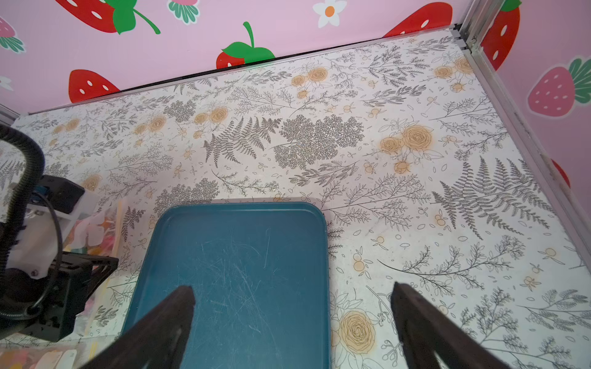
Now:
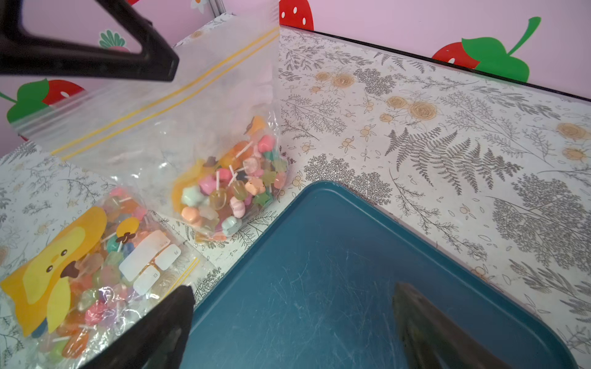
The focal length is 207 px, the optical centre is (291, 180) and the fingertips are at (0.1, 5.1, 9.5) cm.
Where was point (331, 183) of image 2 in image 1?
[176, 208]
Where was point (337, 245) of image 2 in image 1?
[194, 245]
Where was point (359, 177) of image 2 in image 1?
[195, 188]
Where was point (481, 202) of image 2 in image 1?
[267, 154]
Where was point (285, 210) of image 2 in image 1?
[147, 251]
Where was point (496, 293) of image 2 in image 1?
[284, 203]
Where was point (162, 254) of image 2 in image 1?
[59, 365]
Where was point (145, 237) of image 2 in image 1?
[34, 367]
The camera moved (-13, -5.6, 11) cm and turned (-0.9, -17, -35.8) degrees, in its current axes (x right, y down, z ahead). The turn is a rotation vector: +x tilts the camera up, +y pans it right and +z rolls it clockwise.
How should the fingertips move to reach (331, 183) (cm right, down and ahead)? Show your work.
In image 1: (176, 208)
Lens distortion: small
With the camera's turn undone = (176, 208) rotated by (0.9, 17, 35.8) degrees = (249, 155)
Shift in x = 249 − 331 = -82 px
Pixels from centre = 249 − 291 = -42 px
Depth = (focal length × move right − pixels from centre × move ahead) ÷ shift = (207 × (-13) − (-42) × 11) ÷ (-82) = (-2691 − (-462)) ÷ (-82) = -2229 ÷ (-82) = 27.2 cm
Right of the camera = (x − centre x) × depth ÷ focal length = (331 − 291) × 27.2 ÷ 207 = 5.3 cm
Down from the camera = (y − centre y) × depth ÷ focal length = (183 − 180) × 27.2 ÷ 207 = 0.4 cm
From the fingertips = (right, down, depth) − fingertips = (5.3, 0.4, 27.2) − (0.1, 5.1, 9.5) = (5.2, -4.7, 17.7) cm
Between the fingers? no
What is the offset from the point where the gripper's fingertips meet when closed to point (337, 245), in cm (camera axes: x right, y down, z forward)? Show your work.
In image 1: (194, 245)
Lens distortion: small
With the camera's turn undone = (194, 245) rotated by (0.9, 17, 35.8) degrees = (242, 191)
Shift in x = 242 − 337 = -95 px
Pixels from centre = 242 − 291 = -49 px
Depth = (focal length × move right − pixels from centre × move ahead) ÷ shift = (207 × (-13) − (-49) × 11) ÷ (-95) = (-2691 − (-539)) ÷ (-95) = -2152 ÷ (-95) = 22.7 cm
Right of the camera ≈ 4.9 cm
Down from the camera ≈ 6.6 cm
From the fingertips = (right, down, depth) − fingertips = (4.9, 6.6, 22.7) − (0.1, 5.1, 9.5) = (4.8, 1.5, 13.2) cm
Between the fingers? no
